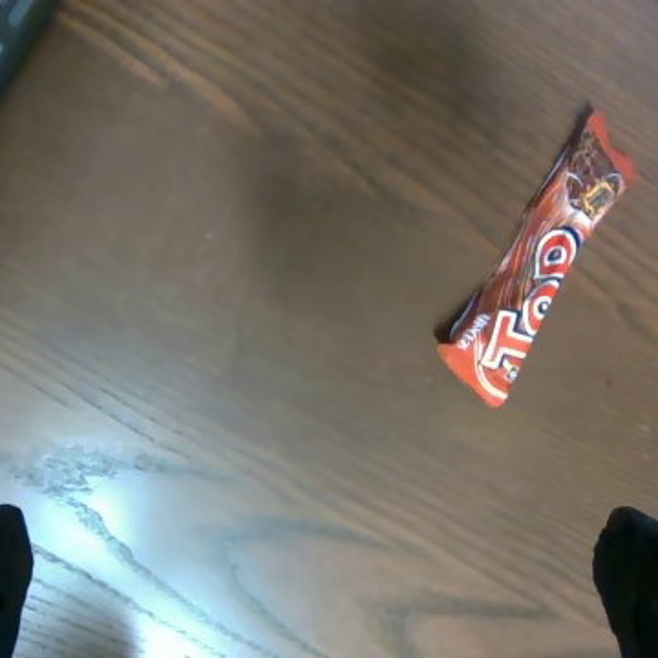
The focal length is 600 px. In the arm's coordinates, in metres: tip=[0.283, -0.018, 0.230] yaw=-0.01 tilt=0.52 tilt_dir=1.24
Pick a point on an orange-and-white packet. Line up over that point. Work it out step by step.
Orange-and-white packet: at (483, 350)
Where the gripper would land: (233, 404)
Error right in the image ≈ 0.137 m
Error up in the image ≈ 0.032 m
Image right, in the arm's axes = (cos(yaw), sin(yaw)) = (cos(-0.01), sin(-0.01)) = (1.000, -0.010)
Image up, in the arm's axes = (-sin(yaw), cos(yaw)) = (0.010, 1.000)
Move = error right × image right + error up × image up = 0.137 × (1.000, -0.010) + 0.032 × (0.010, 1.000) = (0.137, 0.031) m
New position = tip + move = (0.283, -0.018) + (0.137, 0.031) = (0.420, 0.013) m
Distance to move = √(0.137² + 0.031²) = 0.140 m
Lined up already (within 0.02 m)? 0.140 ≥ 0.02, so no
